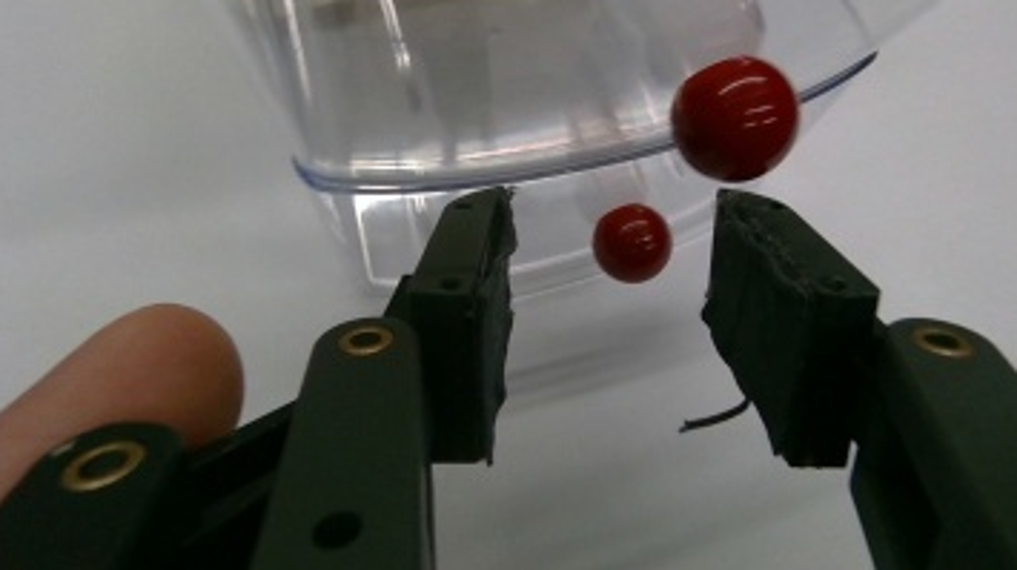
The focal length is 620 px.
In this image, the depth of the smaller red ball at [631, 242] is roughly 13.5 centimeters.
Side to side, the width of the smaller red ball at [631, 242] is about 1.7 centimeters.
